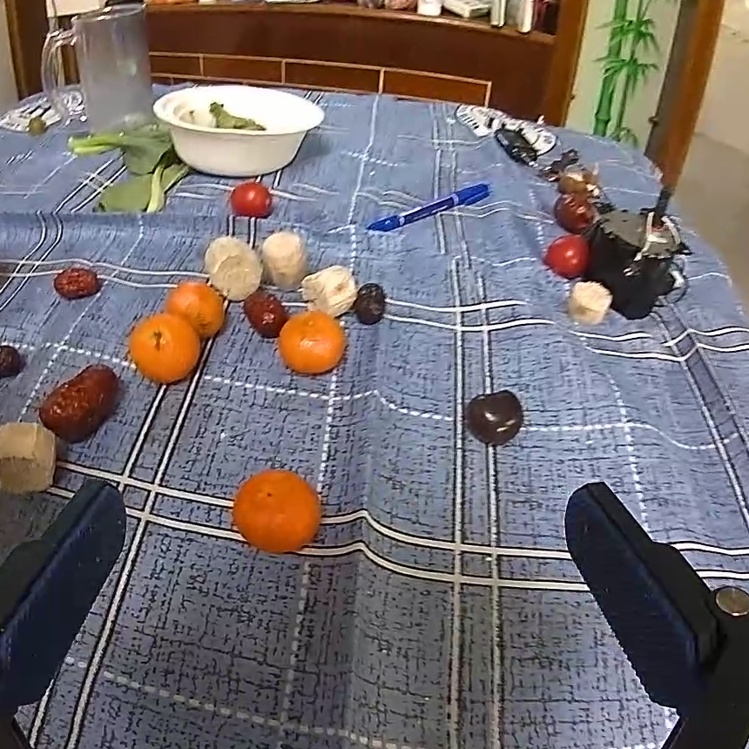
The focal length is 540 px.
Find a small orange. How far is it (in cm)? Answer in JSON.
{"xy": [277, 512], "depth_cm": 18.9}
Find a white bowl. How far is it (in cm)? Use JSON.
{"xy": [287, 115], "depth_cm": 48.3}
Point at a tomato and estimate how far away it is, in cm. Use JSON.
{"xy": [253, 201], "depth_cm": 38.8}
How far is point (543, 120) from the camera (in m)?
0.901
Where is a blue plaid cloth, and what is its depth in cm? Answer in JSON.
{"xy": [418, 685], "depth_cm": 15.9}
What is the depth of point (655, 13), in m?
0.794
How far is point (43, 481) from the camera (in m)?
0.205
